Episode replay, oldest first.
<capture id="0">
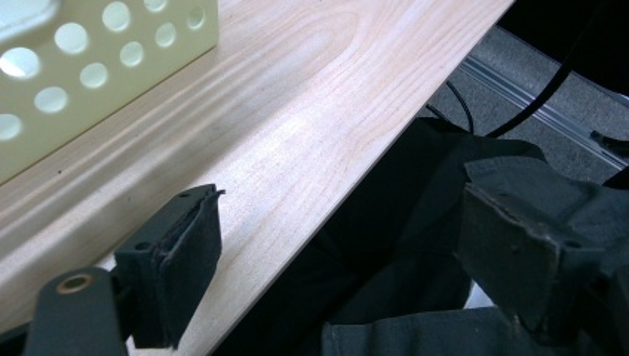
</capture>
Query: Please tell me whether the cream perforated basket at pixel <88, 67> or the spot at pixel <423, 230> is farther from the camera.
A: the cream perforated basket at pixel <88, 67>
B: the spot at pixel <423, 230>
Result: B
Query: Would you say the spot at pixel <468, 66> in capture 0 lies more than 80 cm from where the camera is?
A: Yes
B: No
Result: A
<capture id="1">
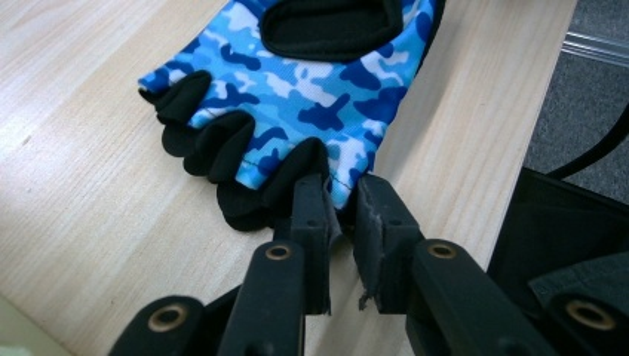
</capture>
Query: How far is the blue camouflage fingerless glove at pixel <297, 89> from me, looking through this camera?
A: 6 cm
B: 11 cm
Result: B
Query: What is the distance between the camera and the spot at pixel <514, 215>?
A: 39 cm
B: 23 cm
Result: B
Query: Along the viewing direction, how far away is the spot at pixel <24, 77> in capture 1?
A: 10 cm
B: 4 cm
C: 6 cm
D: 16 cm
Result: D
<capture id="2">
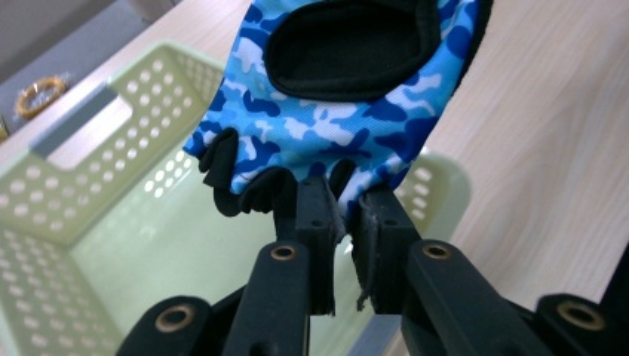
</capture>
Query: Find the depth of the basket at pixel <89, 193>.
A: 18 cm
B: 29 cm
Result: B
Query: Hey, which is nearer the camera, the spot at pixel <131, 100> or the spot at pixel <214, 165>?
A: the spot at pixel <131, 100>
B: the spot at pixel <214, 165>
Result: B
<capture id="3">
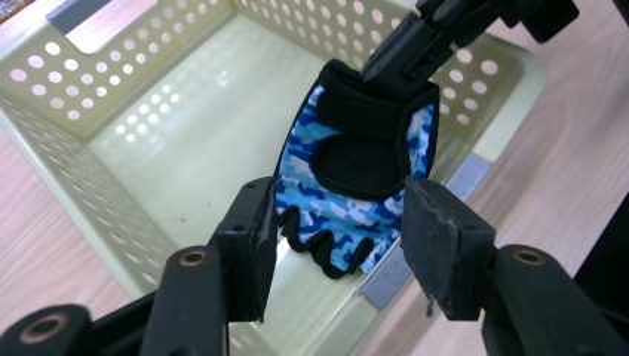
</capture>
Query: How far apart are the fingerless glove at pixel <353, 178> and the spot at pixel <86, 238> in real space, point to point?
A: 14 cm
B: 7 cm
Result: A
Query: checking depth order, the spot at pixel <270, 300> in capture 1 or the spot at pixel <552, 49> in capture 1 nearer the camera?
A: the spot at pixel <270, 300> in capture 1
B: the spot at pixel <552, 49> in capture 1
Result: A
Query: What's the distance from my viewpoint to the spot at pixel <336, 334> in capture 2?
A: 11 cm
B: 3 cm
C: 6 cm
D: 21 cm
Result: D
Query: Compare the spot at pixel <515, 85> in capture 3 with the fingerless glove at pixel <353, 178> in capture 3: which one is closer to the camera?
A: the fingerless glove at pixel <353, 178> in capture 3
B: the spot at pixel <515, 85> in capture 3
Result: B
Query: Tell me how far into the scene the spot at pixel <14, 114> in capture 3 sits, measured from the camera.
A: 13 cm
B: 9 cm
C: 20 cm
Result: C
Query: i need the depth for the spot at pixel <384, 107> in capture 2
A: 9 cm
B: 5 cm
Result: A
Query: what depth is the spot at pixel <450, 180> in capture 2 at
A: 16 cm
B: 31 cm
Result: A
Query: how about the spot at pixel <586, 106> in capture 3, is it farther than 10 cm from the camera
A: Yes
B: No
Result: A
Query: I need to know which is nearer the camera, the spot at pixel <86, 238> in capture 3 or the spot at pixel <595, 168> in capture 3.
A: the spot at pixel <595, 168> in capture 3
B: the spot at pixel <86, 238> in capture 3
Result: B
